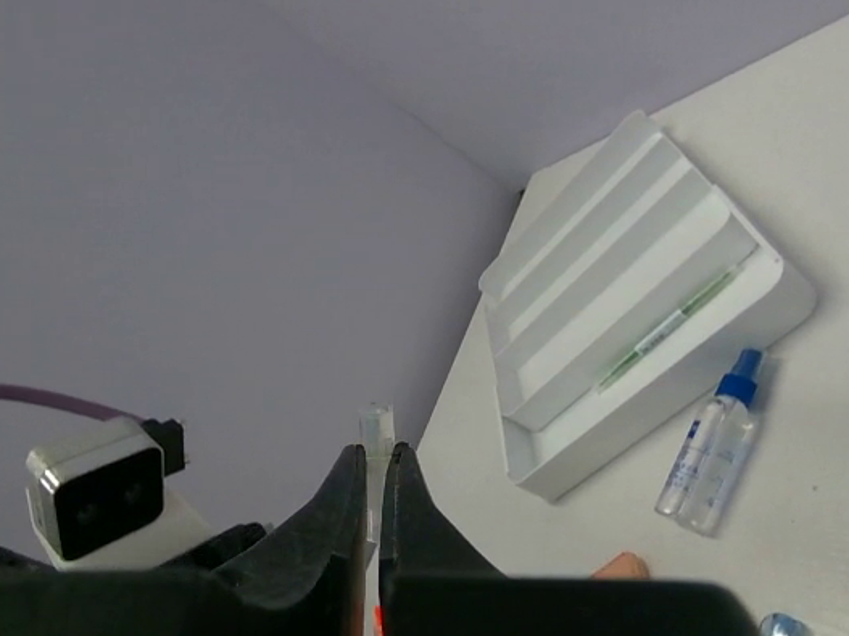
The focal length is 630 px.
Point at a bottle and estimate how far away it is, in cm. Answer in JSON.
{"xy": [712, 443], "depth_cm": 40.8}
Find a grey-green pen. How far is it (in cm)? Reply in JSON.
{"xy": [664, 335], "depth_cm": 52.0}
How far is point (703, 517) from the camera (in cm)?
40.9
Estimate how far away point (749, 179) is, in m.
0.529
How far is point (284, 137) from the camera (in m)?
0.795
